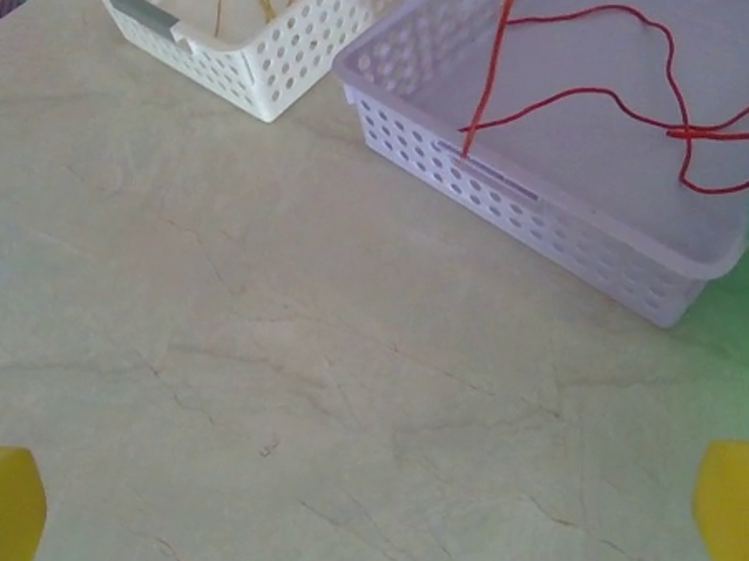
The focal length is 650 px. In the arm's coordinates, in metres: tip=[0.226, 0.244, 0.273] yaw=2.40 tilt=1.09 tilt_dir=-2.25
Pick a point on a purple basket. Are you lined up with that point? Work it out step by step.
Purple basket: at (575, 180)
Where the gripper would land if lowered straight down: below the image
Error right in the image ≈ 0.113 m
Error up in the image ≈ 0.254 m
Image right, in the arm's axes = (cos(yaw), sin(yaw)) = (cos(2.40), sin(2.40)) = (-0.737, 0.675)
Image up, in the arm's axes = (-sin(yaw), cos(yaw)) = (-0.675, -0.737)
Move = error right * image right + error up * image up = 0.113 * (-0.737, 0.675) + 0.254 * (-0.675, -0.737) = (-0.255, -0.111) m
Goal = tip + move = (0.226, 0.244) + (-0.255, -0.111) = (-0.029, 0.133) m
Length of the move = sqrt((-0.255)^2 + (-0.111)^2) = 0.278 m
Lined up (within 0.02 m)? 0.278 >= 0.02, so no
